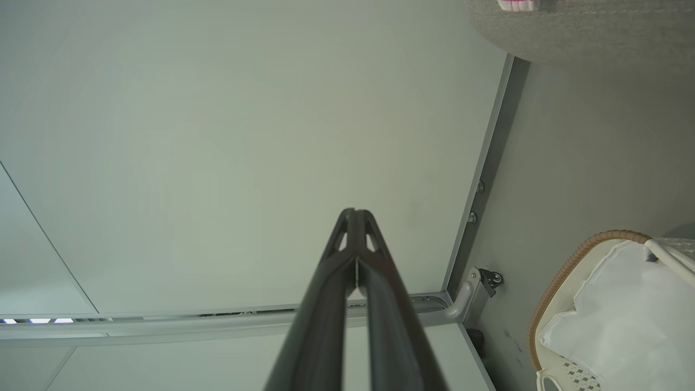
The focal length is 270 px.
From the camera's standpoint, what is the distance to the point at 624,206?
0.416 meters

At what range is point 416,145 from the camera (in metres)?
0.662

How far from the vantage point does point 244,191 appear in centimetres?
67.3

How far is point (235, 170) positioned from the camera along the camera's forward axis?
2.111 ft

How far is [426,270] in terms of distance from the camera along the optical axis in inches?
34.73

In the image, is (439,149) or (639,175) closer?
(639,175)

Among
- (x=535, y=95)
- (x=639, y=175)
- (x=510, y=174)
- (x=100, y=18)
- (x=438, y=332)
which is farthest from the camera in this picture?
(x=438, y=332)

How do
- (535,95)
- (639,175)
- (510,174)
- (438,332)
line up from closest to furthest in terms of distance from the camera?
(639,175)
(535,95)
(510,174)
(438,332)

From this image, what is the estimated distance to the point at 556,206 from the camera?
55.0cm

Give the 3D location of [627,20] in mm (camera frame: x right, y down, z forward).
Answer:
(158, -98, 138)

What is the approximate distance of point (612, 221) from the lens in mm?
436

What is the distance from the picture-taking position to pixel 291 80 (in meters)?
0.566

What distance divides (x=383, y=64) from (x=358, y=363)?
2.419 ft

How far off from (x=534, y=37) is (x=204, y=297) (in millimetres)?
986

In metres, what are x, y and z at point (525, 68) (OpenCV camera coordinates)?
(0.422, -0.299, 0.615)

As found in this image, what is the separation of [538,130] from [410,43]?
1.143 feet

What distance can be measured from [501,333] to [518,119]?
584 mm

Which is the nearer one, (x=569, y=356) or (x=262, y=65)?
(x=569, y=356)

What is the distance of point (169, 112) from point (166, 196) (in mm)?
214

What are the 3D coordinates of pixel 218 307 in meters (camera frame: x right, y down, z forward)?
(-0.422, 0.370, 0.863)

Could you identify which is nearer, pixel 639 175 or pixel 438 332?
pixel 639 175

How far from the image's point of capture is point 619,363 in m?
0.365

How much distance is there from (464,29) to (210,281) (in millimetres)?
935
